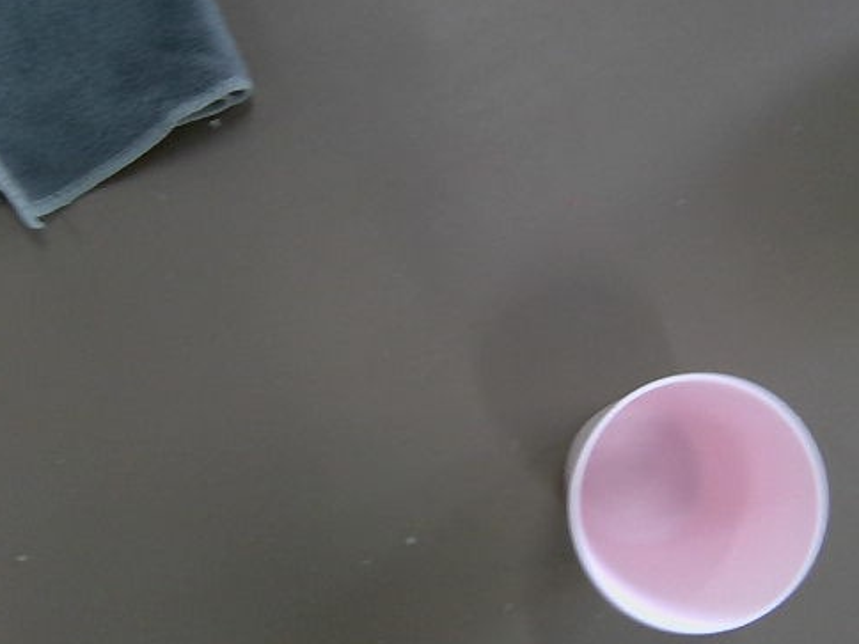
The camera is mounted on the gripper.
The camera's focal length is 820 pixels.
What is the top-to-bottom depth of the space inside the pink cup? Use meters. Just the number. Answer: 0.079
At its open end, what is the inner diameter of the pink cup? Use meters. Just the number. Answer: 0.072
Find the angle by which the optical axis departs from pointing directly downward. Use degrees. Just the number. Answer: 4
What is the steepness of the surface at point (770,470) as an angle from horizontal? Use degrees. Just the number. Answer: 82
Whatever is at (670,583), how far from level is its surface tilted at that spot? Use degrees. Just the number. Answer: 85
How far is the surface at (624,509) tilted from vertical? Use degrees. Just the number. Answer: 87
